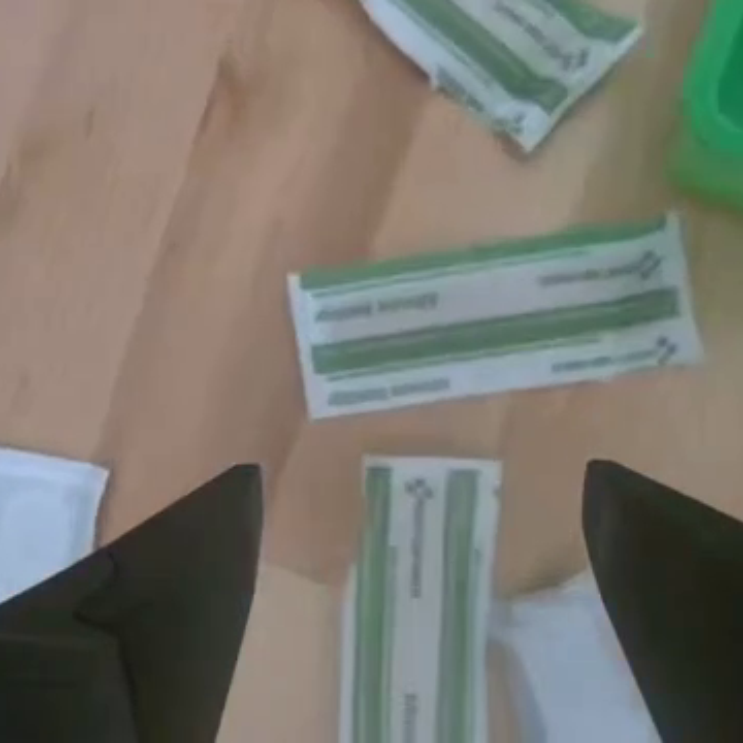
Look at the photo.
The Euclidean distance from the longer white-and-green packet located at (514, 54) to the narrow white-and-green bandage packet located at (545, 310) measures 0.06m.
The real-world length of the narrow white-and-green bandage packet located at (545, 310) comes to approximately 0.09m.
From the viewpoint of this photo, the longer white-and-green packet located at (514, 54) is 0.15m away.
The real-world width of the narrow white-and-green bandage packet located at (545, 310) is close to 0.03m.
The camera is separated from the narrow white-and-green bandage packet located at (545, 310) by 0.15m.
